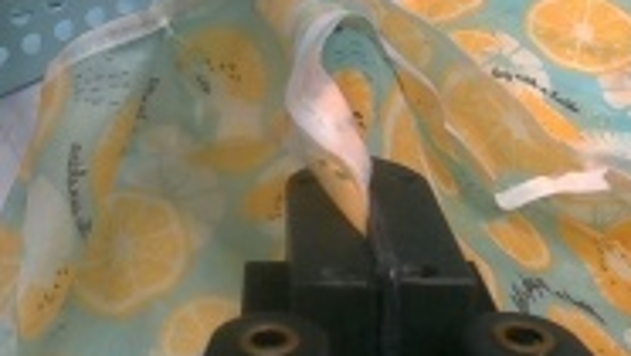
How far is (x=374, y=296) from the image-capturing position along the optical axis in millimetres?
81

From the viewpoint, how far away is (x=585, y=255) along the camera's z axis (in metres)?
0.251

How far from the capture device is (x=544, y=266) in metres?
0.248

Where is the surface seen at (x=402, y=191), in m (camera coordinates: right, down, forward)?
(0.012, 0.002, 0.102)

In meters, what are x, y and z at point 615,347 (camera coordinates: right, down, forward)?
(0.094, 0.053, 0.234)

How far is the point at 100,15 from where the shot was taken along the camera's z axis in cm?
32.0

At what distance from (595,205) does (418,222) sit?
6.90 inches

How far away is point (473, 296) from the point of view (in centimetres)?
8.0

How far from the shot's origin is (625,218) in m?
0.249

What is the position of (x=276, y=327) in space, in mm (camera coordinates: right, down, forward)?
(-4, 15, 73)

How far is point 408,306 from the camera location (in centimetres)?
7.9

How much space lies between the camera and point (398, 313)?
7.9 centimetres

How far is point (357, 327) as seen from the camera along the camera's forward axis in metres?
0.081
